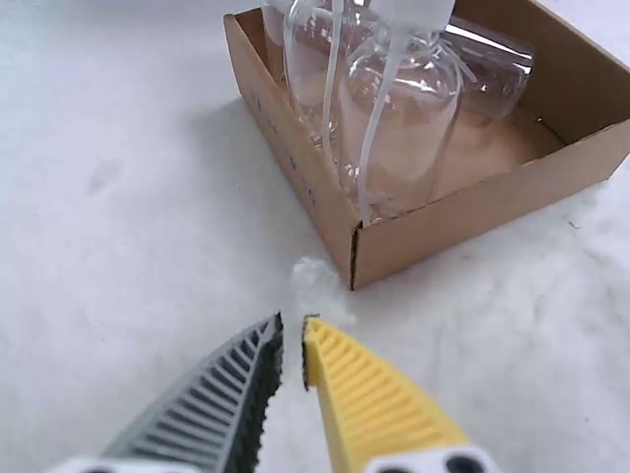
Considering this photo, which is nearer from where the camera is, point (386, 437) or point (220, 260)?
point (386, 437)

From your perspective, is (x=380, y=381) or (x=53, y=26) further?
(x=53, y=26)

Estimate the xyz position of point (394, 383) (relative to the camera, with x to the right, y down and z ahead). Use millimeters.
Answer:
(18, 34, 103)

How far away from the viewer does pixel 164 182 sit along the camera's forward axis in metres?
0.264

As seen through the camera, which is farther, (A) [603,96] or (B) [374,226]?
(A) [603,96]

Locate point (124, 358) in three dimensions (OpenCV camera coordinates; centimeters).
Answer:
(-8.8, 5.5, 20.5)

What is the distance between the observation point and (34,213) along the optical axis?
252 mm

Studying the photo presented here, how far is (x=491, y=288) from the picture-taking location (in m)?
0.222

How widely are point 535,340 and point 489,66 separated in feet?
0.560

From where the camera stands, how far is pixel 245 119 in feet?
0.960

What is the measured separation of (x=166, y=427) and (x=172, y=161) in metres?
0.215

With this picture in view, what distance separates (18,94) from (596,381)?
38.6 cm

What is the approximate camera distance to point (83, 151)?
0.915 feet

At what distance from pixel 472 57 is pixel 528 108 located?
5.4 cm

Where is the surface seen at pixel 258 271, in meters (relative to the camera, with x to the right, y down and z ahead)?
(-0.030, 0.017, 0.230)

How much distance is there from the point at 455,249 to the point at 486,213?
2.5 centimetres

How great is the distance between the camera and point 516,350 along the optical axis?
204 millimetres

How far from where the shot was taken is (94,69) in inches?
12.77

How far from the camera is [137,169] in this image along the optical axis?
270 mm

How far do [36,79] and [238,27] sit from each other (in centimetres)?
17.1

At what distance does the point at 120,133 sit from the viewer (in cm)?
28.7

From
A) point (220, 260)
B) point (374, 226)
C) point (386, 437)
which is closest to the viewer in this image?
point (386, 437)

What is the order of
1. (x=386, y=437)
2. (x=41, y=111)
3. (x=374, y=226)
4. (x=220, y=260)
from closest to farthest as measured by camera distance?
(x=386, y=437) < (x=374, y=226) < (x=220, y=260) < (x=41, y=111)
